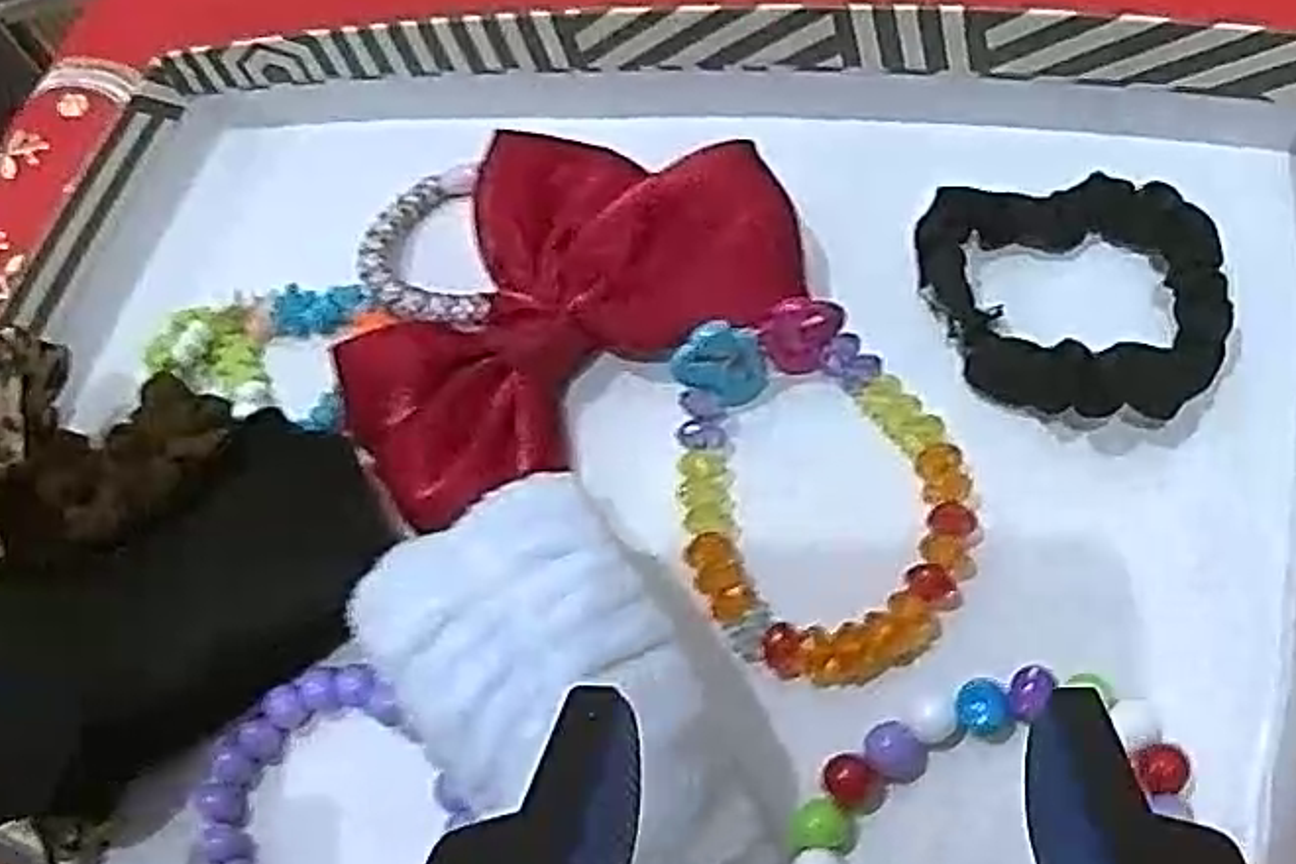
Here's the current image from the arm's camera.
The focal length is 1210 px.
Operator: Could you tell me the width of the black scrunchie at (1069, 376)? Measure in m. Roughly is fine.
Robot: 0.06
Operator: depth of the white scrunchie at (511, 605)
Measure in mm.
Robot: 190
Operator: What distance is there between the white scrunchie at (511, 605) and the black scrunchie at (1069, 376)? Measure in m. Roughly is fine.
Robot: 0.11
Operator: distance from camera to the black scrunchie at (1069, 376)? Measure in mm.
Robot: 224
